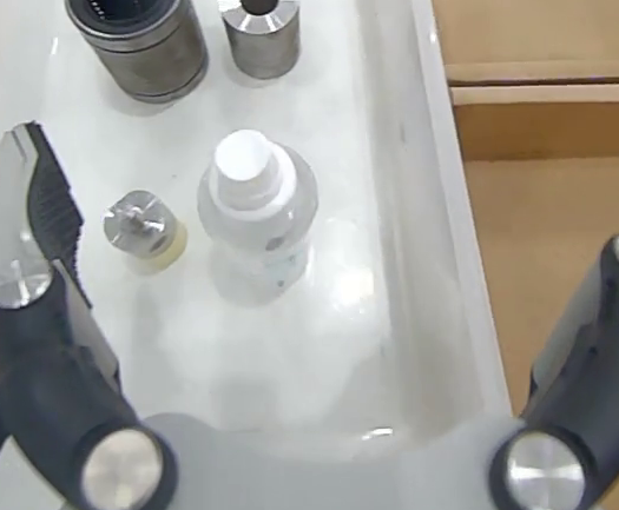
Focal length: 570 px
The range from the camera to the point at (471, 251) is 0.19 metres.
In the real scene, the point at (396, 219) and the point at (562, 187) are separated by 0.09 metres, point to point.
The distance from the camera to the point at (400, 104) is 0.23 metres.
